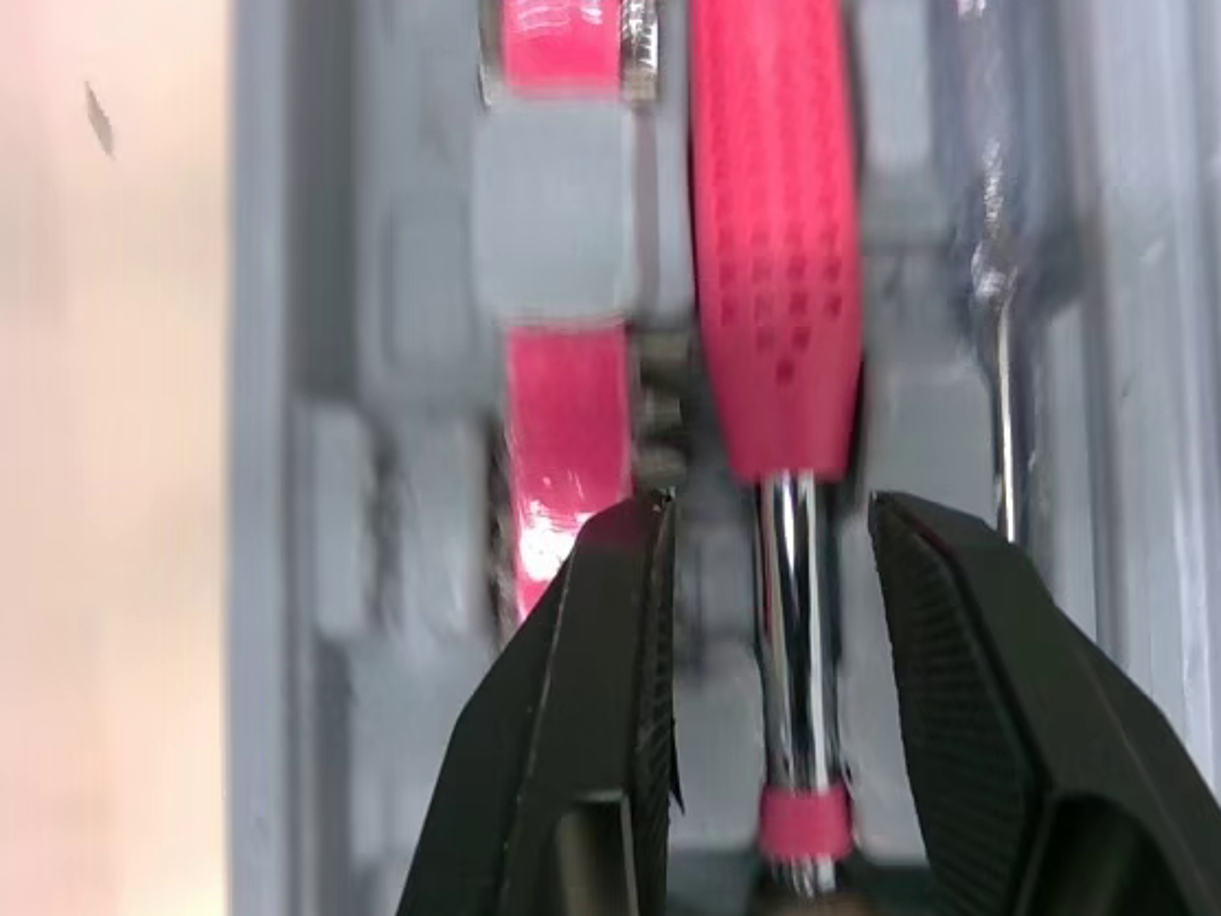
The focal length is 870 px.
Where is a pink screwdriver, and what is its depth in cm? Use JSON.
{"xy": [772, 130], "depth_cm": 11.9}
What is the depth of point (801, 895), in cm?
11.5
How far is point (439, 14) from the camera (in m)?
0.14
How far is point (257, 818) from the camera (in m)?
0.12
